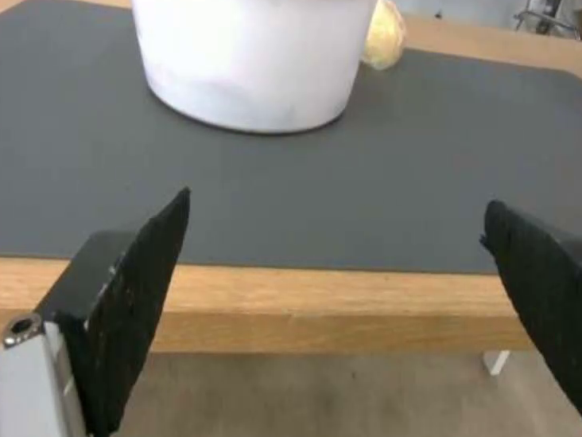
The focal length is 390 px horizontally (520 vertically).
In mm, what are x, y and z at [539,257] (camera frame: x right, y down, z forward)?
(67, 8, 101)

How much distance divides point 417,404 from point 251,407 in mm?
478

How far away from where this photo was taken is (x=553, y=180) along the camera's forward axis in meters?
0.33

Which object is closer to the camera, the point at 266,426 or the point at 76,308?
the point at 76,308

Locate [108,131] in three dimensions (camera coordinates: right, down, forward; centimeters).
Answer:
(-13.3, -4.8, 28.8)

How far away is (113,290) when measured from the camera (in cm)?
8.7

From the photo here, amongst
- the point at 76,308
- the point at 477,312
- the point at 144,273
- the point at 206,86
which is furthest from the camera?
the point at 206,86

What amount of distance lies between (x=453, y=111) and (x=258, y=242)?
28.2 centimetres

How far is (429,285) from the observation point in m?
0.22

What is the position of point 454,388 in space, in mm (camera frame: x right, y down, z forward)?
(503, 392, 1164)

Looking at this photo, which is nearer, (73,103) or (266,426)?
(73,103)

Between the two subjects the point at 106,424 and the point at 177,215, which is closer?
the point at 106,424

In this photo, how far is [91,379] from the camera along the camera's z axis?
0.264 ft

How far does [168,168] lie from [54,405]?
210 millimetres

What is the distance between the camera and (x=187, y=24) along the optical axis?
0.27m

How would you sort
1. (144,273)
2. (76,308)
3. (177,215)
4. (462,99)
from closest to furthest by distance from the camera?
(76,308) < (144,273) < (177,215) < (462,99)

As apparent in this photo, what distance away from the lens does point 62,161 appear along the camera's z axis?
25.4 cm

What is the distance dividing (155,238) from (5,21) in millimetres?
435

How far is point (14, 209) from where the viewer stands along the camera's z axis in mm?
218

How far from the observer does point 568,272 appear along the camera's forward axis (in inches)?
3.56

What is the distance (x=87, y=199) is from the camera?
0.763ft

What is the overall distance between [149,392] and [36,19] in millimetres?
809

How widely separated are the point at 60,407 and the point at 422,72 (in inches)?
19.69
